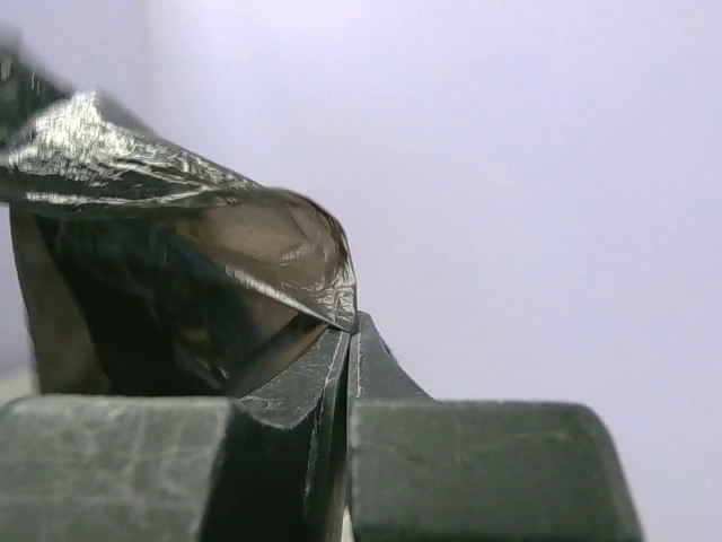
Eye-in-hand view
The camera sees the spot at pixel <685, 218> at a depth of 37.4 cm.
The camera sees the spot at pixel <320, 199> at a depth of 63.9 cm.
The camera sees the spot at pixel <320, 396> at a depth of 8.1 cm.
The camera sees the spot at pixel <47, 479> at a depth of 3.0 cm.
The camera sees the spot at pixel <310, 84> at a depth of 59.1 cm.
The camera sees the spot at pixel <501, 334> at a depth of 52.4 cm.
